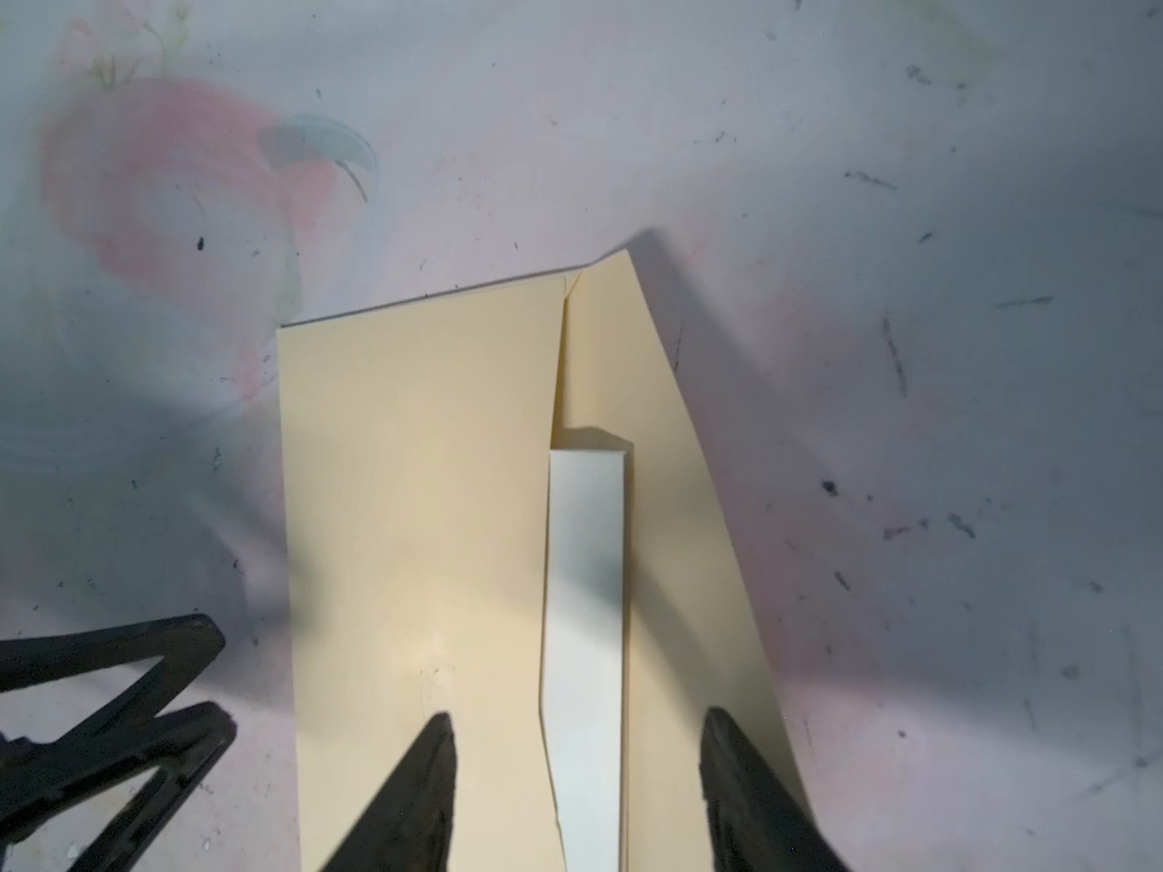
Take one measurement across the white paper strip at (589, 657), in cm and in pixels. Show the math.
Physical size: about 2.2 cm
Edge pixels: (543, 657), (623, 658)
Size in the image = sqrt((623 - 543)^2 + (658 - 657)^2) = 80 px
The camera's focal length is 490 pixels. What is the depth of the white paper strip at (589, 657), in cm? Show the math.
Depth = focal length * physical size / size in the image = 490 * 2.2 / 80 = 13.5 cm
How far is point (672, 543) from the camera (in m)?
0.124
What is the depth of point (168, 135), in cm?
18.7
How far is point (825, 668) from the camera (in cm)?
11.6
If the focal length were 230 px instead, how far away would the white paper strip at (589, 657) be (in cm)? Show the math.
Depth = focal length * physical size / size in the image = 230 * 2.2 / 80 = 6.3 cm
